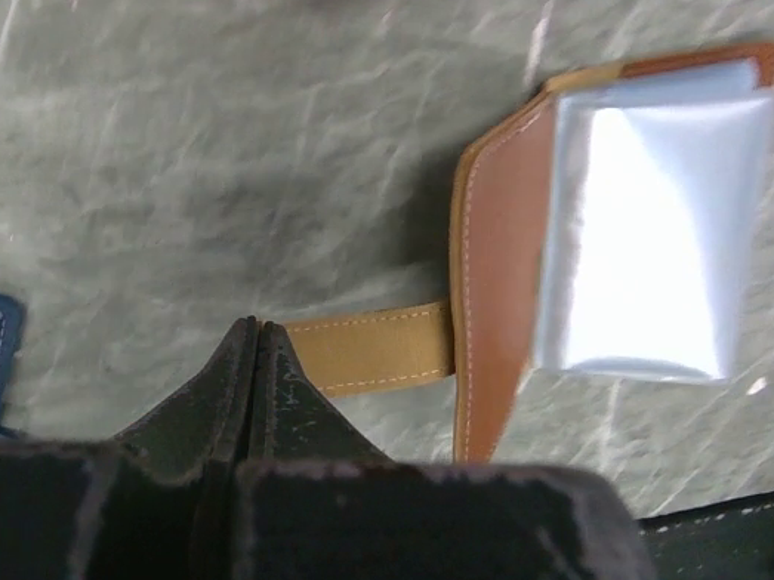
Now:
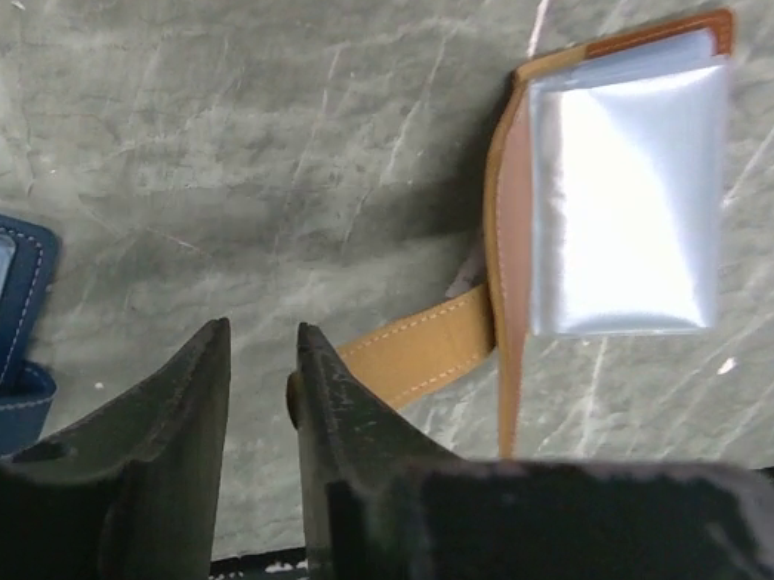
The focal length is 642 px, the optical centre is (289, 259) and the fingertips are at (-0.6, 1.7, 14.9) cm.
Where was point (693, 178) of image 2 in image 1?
[729, 212]
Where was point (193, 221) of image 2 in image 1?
[165, 278]
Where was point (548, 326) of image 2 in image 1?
[552, 359]
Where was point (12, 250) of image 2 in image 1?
out of view
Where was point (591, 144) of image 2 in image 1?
[620, 170]
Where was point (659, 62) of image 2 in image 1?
[698, 89]
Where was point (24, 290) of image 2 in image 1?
out of view
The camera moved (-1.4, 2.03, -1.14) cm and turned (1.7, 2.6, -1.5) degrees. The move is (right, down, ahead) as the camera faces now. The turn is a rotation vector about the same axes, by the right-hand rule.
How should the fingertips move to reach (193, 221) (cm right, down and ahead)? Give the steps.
Match in image 1: (165, 278)
Lens distortion: small
Corrected for the turn = (165, 278) rotated by (-1.7, -2.6, 1.5) degrees = (134, 294)
Parallax in y = 294 - 221 = 73 px
Pixels from centre = 294 - 259 = 35 px
Depth = (focal length × move down - pixels from centre × move ahead) / parallax = (642 × 2.03 - 35 × (-1.14)) / 73 = (1303.26 - (-39.9)) / 73 = 1343.16 / 73 = 18.4 cm
Right of the camera = (x - centre x) × depth / focal length = (193 - 289) × 18.4 / 642 = -2.8 cm
Down from the camera = (y - centre y) × depth / focal length = (221 - 259) × 18.4 / 642 = -1.1 cm
From the fingertips = (right, down, depth) - fingertips = (-2.8, -1.1, 18.4) - (-0.6, 1.7, 14.9) = (-2.2, -2.8, 3.5) cm
Between the fingers? no
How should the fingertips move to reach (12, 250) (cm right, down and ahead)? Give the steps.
Match in image 1: out of view, so can't triangulate
Estimated depth ≈ 16.1 cm
Right of the camera = (x - centre x) × depth / focal length = (12 - 289) × 16.1 / 642 = -6.9 cm
Down from the camera = (y - centre y) × depth / focal length = (250 - 259) × 16.1 / 642 = -0.2 cm
From the fingertips = (right, down, depth) - fingertips = (-6.9, -0.2, 16.1) - (-0.6, 1.7, 14.9) = (-6.3, -1.9, 1.2) cm
Between the fingers? no
